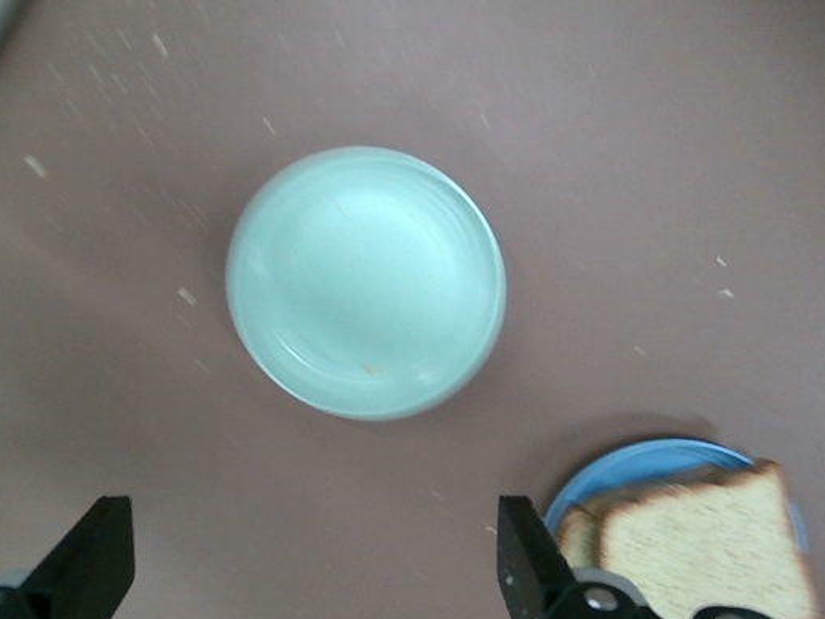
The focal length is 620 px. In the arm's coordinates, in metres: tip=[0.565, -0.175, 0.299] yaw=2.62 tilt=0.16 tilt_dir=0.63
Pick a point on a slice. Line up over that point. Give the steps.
Slice: at (710, 543)
Spot straight below the gripper: (369, 261)
Offset right in the image: about 0.254 m
Offset up in the image: about -0.208 m
Image right, in the arm's axes = (cos(yaw), sin(yaw)) = (cos(2.62), sin(2.62)) = (-0.867, 0.498)
Image up, in the arm's axes = (-sin(yaw), cos(yaw)) = (-0.498, -0.867)
Move = offset right * image right + offset up * image up = 0.254 * (-0.867, 0.498) + (-0.208) * (-0.498, -0.867) = (-0.117, 0.307) m
Target = tip + move = (0.565, -0.175) + (-0.117, 0.307) = (0.448, 0.132) m
Length of the move = sqrt((-0.117)^2 + 0.307^2) = 0.329 m
Lined up before the move (within 0.02 m)? 0.329 >= 0.02, so no
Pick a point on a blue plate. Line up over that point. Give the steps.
Blue plate: at (367, 284)
Spot straight below the gripper: (369, 261)
Offset right in the image: about -0.001 m
Offset up in the image: about -0.018 m
Image right, in the arm's axes = (cos(yaw), sin(yaw)) = (cos(2.62), sin(2.62)) = (-0.867, 0.498)
Image up, in the arm's axes = (-sin(yaw), cos(yaw)) = (-0.498, -0.867)
Move = offset right * image right + offset up * image up = -0.001 * (-0.867, 0.498) + (-0.018) * (-0.498, -0.867) = (0.010, 0.015) m
Target = tip + move = (0.565, -0.175) + (0.010, 0.015) = (0.575, -0.160) m
Length of the move = sqrt(0.010^2 + 0.015^2) = 0.018 m
Lined up before the move (within 0.02 m)? 0.018 < 0.02, so yes
